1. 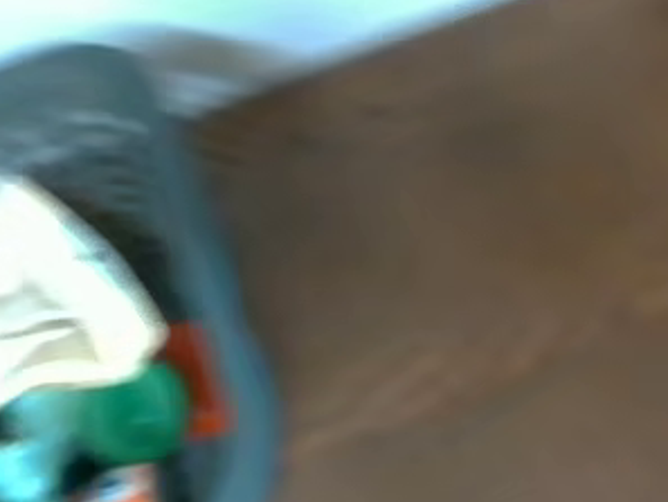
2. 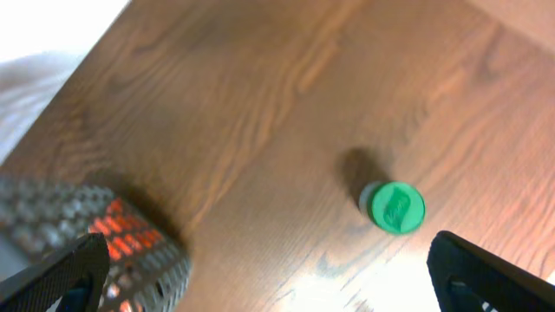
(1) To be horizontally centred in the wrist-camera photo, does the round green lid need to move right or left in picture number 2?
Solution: left
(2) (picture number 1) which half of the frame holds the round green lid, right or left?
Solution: left
